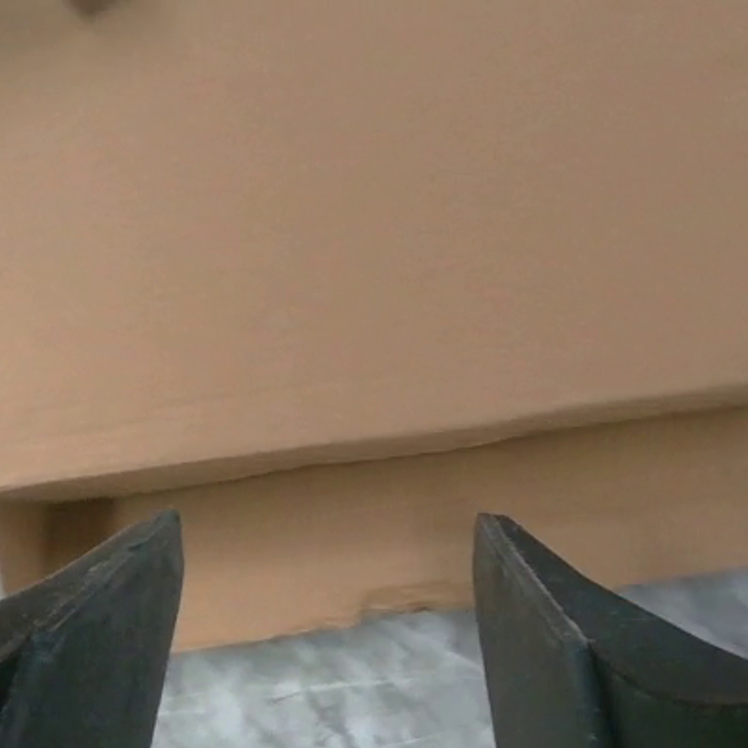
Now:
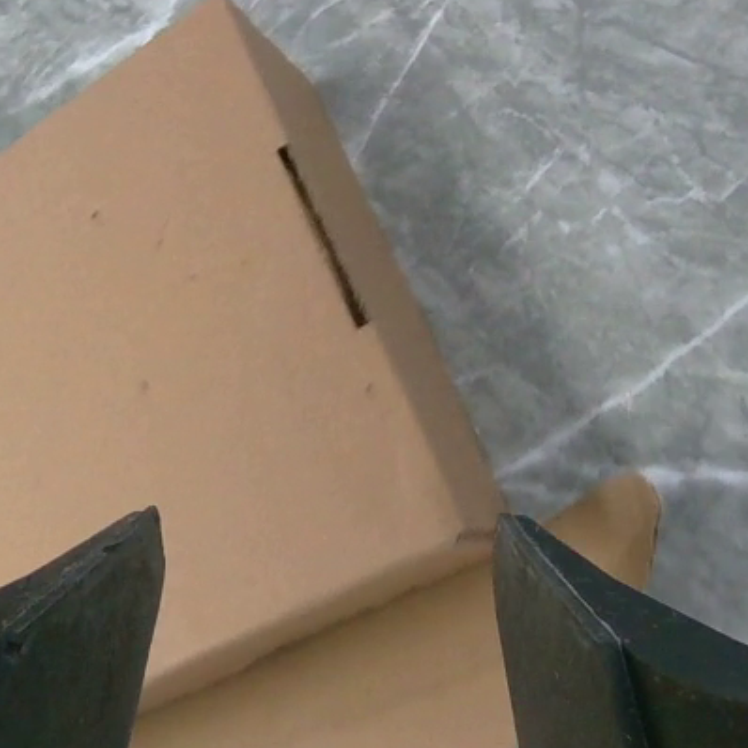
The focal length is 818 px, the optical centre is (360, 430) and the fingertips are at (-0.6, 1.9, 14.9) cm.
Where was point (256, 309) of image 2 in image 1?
[723, 105]
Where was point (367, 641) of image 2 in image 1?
[654, 443]
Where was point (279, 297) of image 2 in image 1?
out of view
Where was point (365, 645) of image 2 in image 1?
[651, 446]
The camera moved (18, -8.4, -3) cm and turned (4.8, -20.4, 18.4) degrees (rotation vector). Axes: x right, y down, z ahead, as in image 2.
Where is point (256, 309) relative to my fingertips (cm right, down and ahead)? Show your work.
Match in image 1: (723, 105)
Lens distortion: small
With the camera's turn undone = (723, 105) rotated by (-4.8, 20.4, -18.4) degrees = (974, -50)
Shift in x = 974 - 256 = 718 px
Pixels from centre = 974 - 360 = 614 px
Depth = (focal length * move right - pixels from centre * move ahead) / shift = (818 * 18 - 614 * (-3)) / 718 = (14724 - (-1842)) / 718 = 16566 / 718 = 23.1 cm
Right of the camera = (x - centre x) * depth / focal length = (256 - 360) * 23.1 / 818 = -2.9 cm
Down from the camera = (y - centre y) * depth / focal length = (309 - 430) * 23.1 / 818 = -3.4 cm
Offset = (right, down, depth) - fingertips = (-2.9, -3.4, 23.1) - (-0.6, 1.9, 14.9) = (-2.3, -5.3, 8.2) cm
Between the fingers? no
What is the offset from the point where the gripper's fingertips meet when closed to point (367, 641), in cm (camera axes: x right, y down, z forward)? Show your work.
Match in image 1: (654, 443)
Lens distortion: small
With the camera's turn undone = (654, 443) rotated by (-4.8, 20.4, -18.4) degrees = (1042, 353)
Shift in x = 1042 - 367 = 675 px
Pixels from centre = 1042 - 360 = 682 px
Depth = (focal length * move right - pixels from centre * move ahead) / shift = (818 * 18 - 682 * (-3)) / 675 = (14724 - (-2046)) / 675 = 16770 / 675 = 24.8 cm
Right of the camera = (x - centre x) * depth / focal length = (367 - 360) * 24.8 / 818 = 0.2 cm
Down from the camera = (y - centre y) * depth / focal length = (641 - 430) * 24.8 / 818 = 6.4 cm
Offset = (right, down, depth) - fingertips = (0.2, 6.4, 24.8) - (-0.6, 1.9, 14.9) = (0.8, 4.5, 9.9) cm
Between the fingers? no
